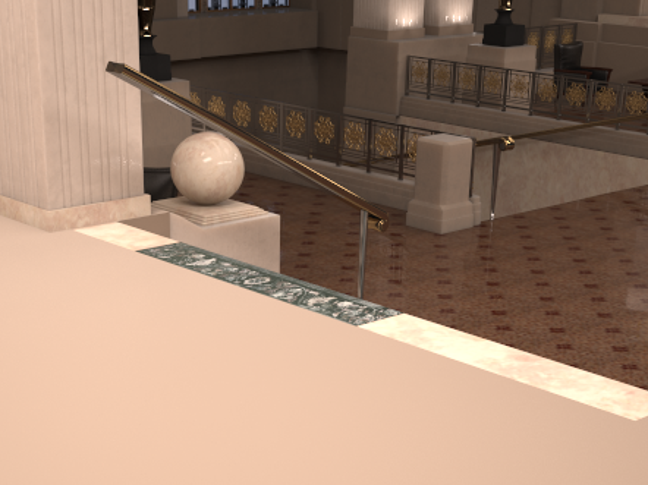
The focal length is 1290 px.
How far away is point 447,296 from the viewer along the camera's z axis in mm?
10141

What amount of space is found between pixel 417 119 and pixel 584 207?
5503mm

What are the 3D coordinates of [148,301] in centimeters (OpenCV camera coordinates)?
(-88, 29, 651)

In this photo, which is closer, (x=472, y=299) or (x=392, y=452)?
(x=392, y=452)

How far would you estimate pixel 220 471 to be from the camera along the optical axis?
4520mm

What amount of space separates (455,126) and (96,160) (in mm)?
10496

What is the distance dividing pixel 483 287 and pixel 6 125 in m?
4.11

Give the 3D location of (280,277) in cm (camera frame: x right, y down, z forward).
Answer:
(-23, 19, 698)

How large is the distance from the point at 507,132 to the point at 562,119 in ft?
5.19

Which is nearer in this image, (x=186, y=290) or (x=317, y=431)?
(x=317, y=431)

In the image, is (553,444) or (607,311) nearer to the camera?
(553,444)

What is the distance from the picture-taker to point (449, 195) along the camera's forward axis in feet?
39.7

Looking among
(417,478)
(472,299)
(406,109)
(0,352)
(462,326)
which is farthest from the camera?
(406,109)

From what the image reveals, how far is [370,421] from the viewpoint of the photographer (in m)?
5.02

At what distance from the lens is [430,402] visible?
5.23 meters

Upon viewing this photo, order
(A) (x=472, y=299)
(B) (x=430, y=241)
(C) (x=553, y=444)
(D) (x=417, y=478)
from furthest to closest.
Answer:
(B) (x=430, y=241) → (A) (x=472, y=299) → (C) (x=553, y=444) → (D) (x=417, y=478)

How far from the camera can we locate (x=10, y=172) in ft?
26.5

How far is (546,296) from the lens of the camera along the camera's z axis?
33.5ft

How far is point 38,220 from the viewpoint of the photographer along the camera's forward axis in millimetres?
7901

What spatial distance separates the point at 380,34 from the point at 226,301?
499 inches

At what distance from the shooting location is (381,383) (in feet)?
17.8

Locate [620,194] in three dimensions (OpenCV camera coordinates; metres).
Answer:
(3.09, -0.48, 13.93)

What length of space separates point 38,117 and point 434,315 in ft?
11.1
